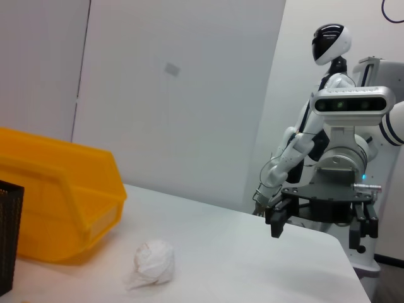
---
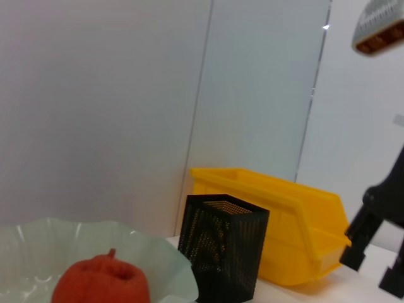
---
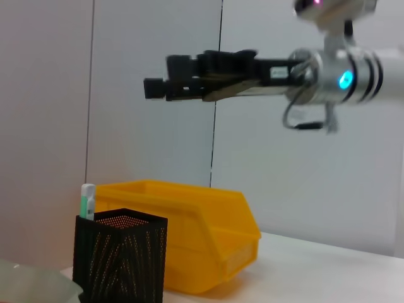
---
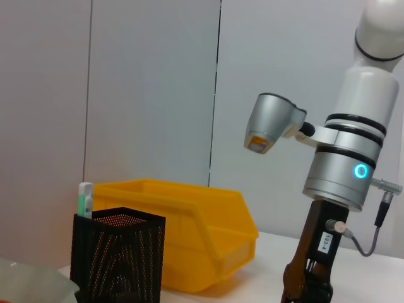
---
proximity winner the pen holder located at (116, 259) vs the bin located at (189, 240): The pen holder.
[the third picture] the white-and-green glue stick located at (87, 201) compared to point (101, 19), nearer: The white-and-green glue stick located at (87, 201).
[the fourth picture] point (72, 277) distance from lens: 0.410 metres.
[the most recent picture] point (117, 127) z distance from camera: 0.630 metres.
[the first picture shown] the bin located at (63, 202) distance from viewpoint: 0.428 metres.
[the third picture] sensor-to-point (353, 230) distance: 0.781 metres.
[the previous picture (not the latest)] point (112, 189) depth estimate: 0.538 metres.
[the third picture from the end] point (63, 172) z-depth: 0.454 metres.
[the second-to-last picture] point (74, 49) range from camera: 0.542 metres.
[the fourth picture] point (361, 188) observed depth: 0.385 metres.
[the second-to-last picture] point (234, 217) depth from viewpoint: 0.582 metres.
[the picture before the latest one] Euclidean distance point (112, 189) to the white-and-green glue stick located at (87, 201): 0.127 metres.
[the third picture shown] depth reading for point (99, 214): 0.438 metres.
